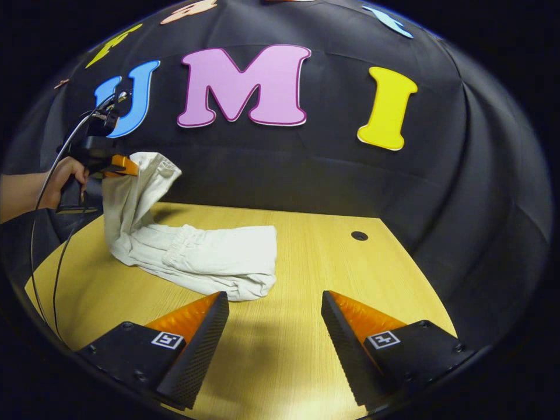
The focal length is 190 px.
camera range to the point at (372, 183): 546 mm.
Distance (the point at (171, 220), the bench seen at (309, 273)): 466 mm.
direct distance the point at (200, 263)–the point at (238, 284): 96 mm.
